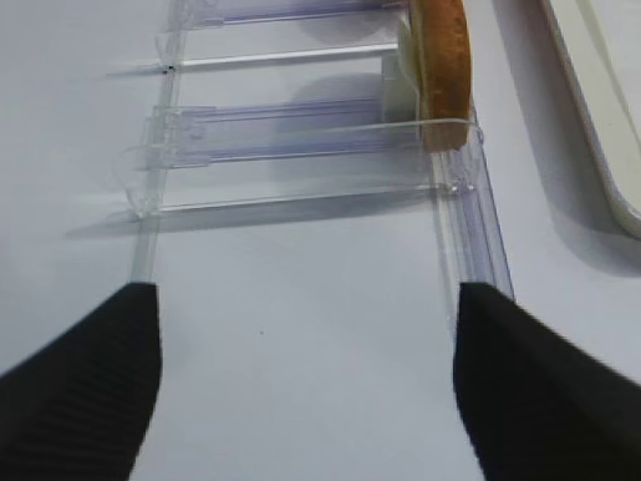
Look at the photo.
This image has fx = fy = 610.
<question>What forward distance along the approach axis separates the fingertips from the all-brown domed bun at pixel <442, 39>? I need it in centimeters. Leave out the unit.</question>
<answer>15.9</answer>
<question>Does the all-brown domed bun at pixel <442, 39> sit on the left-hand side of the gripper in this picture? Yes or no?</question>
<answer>no</answer>
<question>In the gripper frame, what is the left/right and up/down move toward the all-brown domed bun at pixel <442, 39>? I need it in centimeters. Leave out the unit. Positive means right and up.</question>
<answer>(5.8, 3.3)</answer>
